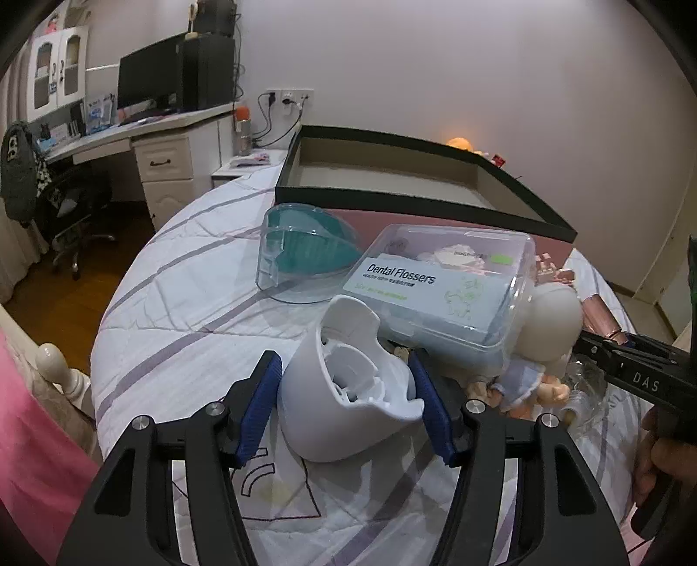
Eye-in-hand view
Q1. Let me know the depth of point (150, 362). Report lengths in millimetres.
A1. About 112 millimetres

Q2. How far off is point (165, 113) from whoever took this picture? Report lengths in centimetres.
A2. About 87.1 centimetres

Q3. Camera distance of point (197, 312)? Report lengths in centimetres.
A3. About 14.2 centimetres

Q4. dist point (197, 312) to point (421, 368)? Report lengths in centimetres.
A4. About 12.5 centimetres

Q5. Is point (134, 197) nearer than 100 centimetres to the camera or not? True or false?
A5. False

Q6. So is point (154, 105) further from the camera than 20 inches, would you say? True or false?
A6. True

